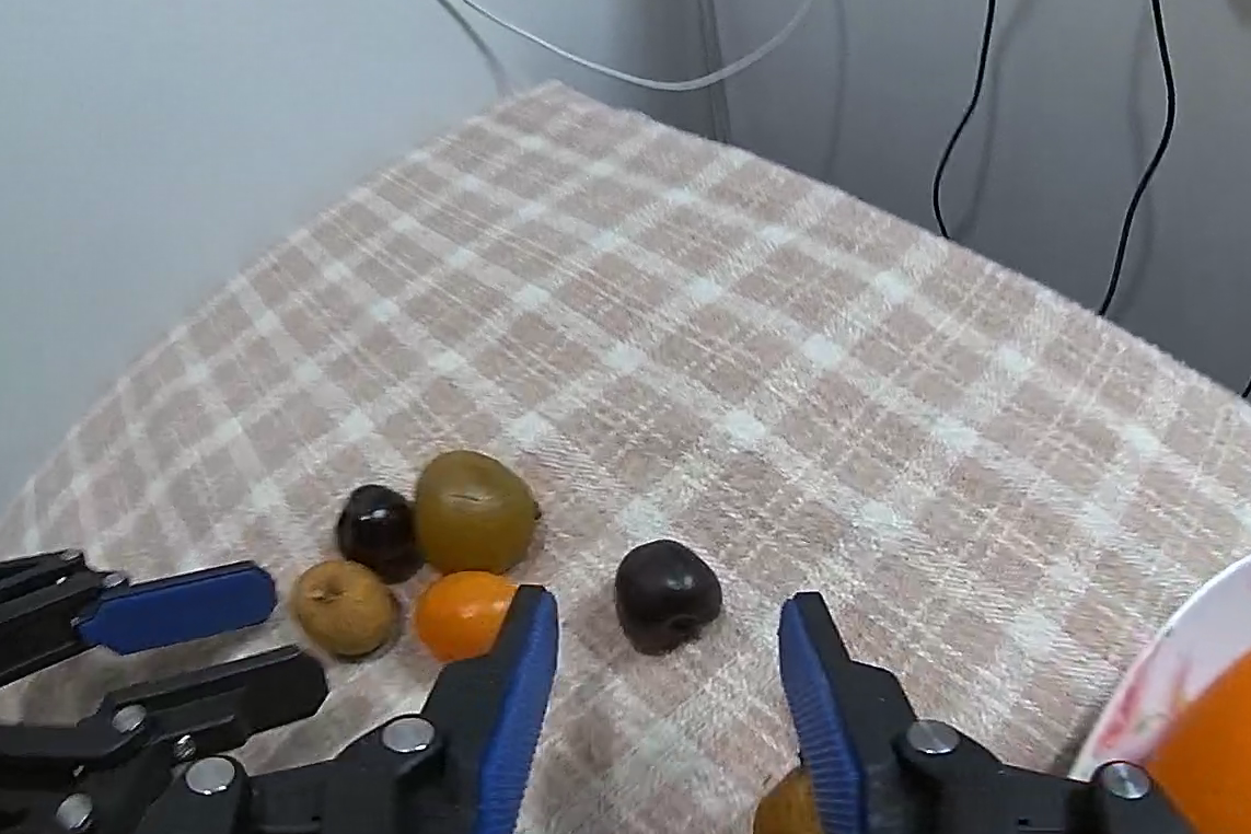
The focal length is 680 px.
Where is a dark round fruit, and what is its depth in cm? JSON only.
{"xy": [373, 533], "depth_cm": 16.8}
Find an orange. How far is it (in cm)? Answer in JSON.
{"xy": [459, 617], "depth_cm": 14.9}
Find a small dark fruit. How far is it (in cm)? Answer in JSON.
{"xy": [665, 588], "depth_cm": 14.6}
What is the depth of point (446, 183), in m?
0.301
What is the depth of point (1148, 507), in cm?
15.4
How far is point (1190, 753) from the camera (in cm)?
7.7
